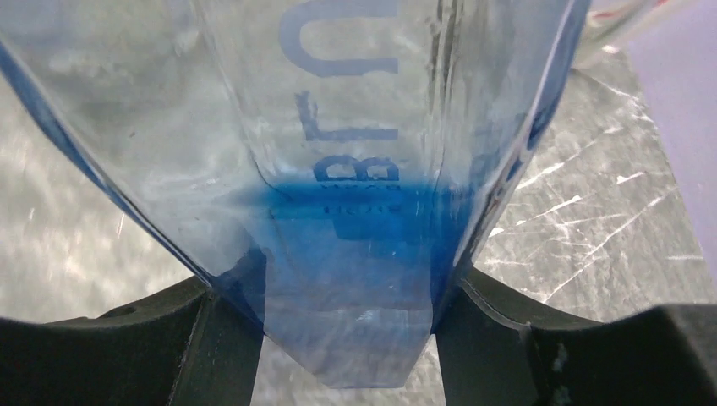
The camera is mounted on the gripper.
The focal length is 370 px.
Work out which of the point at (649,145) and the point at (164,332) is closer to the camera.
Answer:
the point at (164,332)
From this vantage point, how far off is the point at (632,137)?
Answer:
43.6 centimetres
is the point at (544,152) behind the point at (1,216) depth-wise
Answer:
yep
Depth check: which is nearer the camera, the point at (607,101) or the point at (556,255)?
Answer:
the point at (556,255)
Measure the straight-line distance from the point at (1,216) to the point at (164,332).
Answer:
25.7 centimetres
